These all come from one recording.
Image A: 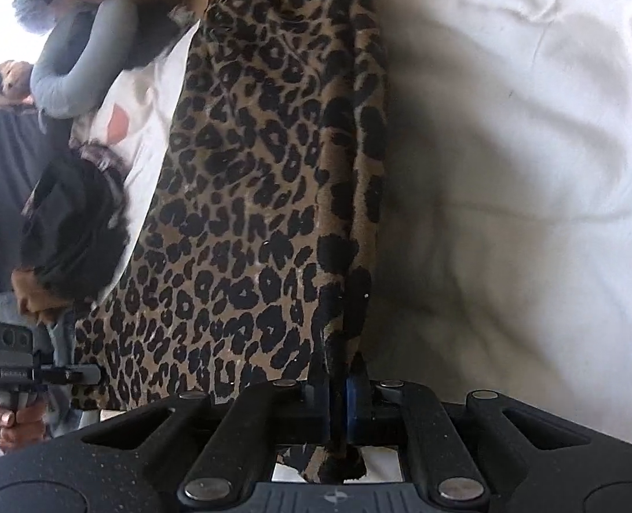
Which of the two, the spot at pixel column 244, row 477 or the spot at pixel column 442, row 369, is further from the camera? the spot at pixel column 442, row 369
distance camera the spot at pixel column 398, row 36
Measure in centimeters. 21.9 cm
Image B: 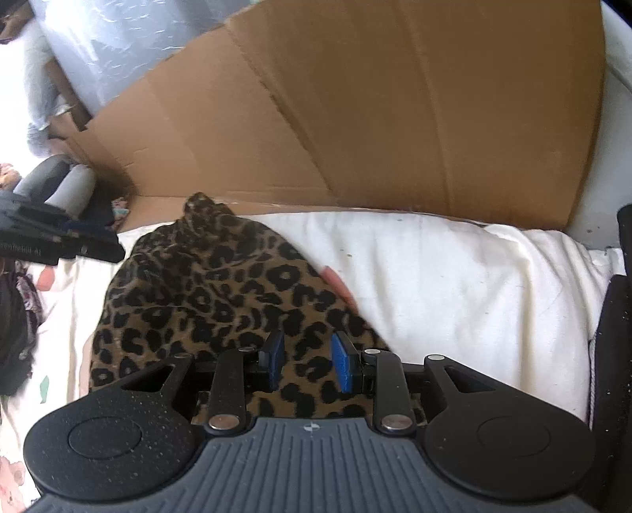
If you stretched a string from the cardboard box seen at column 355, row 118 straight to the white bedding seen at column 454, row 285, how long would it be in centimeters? 15.6 cm
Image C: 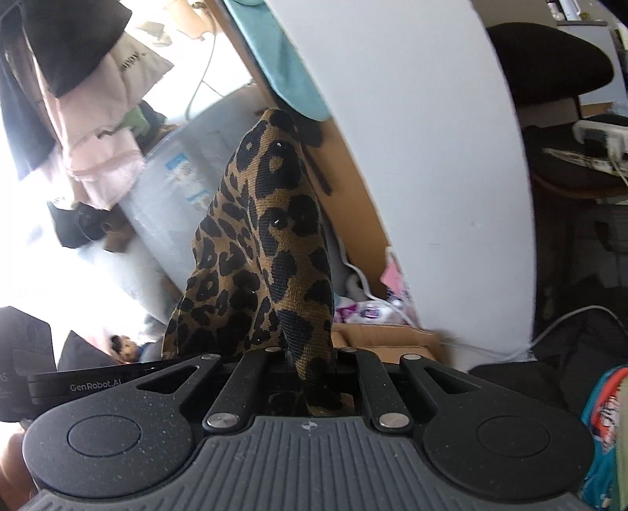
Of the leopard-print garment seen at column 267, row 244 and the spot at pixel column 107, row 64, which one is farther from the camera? the spot at pixel column 107, row 64
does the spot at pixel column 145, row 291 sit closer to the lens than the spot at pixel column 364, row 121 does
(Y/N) N
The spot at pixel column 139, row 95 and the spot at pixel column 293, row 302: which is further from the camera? the spot at pixel column 139, row 95
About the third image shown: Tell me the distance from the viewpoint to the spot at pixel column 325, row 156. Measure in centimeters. 70.3 cm
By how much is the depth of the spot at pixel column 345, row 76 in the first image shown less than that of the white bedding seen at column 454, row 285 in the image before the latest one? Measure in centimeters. 3.3 cm
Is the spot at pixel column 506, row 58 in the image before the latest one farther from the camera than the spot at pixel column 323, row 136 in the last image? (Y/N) N
